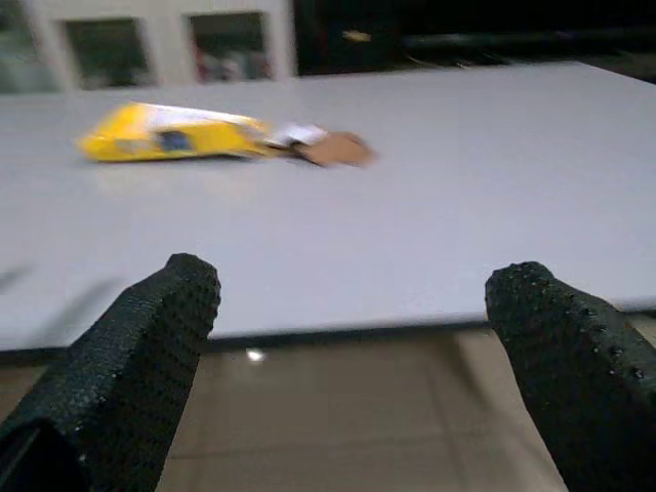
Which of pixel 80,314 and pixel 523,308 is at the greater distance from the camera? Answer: Pixel 80,314
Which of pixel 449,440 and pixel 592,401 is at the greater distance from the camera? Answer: Pixel 449,440
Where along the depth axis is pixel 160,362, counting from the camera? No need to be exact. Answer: 71 mm
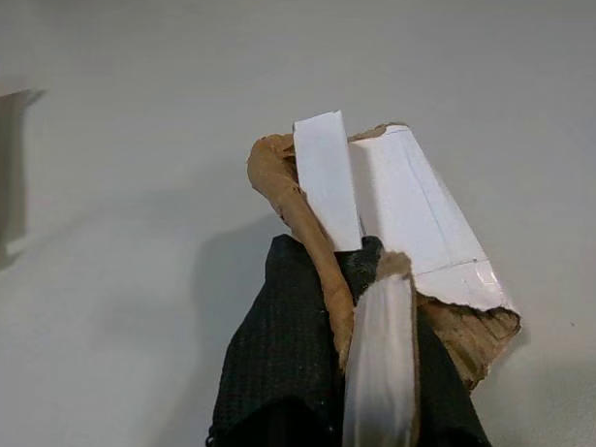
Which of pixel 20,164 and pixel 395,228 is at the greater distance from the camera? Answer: Pixel 20,164
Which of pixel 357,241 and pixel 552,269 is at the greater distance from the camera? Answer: Pixel 552,269
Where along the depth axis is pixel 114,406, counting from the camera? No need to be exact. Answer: 112 mm
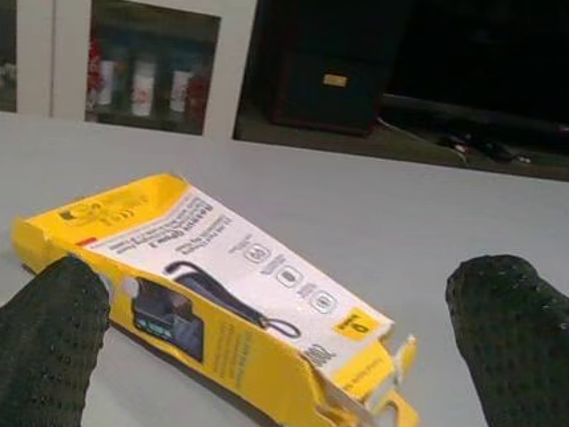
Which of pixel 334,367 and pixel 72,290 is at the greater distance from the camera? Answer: Pixel 334,367
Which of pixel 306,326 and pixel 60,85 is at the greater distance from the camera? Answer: Pixel 60,85
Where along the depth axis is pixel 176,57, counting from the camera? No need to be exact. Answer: 1102 mm
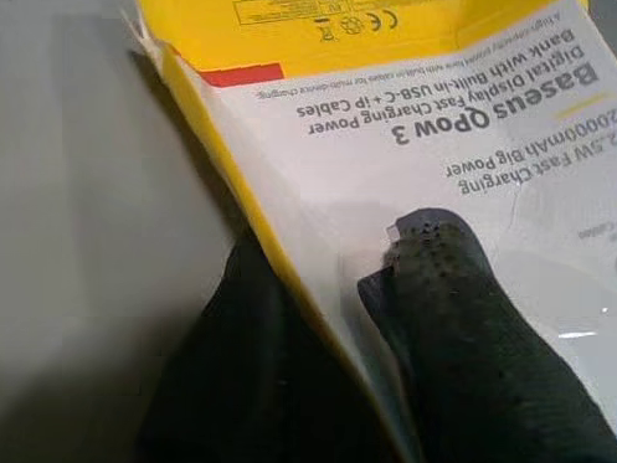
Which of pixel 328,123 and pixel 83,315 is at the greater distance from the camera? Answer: Pixel 328,123
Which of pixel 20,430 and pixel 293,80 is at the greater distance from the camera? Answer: Pixel 293,80
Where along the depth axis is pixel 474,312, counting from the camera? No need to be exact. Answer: 65 mm
